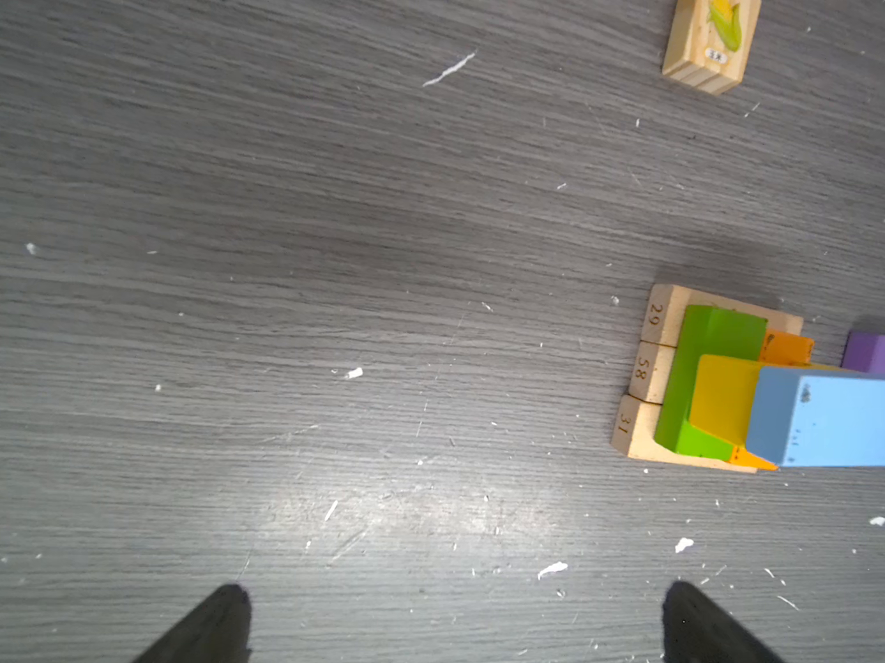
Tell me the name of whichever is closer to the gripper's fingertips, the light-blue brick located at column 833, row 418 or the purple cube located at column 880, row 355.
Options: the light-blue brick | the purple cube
the light-blue brick
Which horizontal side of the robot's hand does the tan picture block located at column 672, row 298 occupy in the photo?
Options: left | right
right
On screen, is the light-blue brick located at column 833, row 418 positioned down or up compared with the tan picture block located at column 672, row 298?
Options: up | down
down
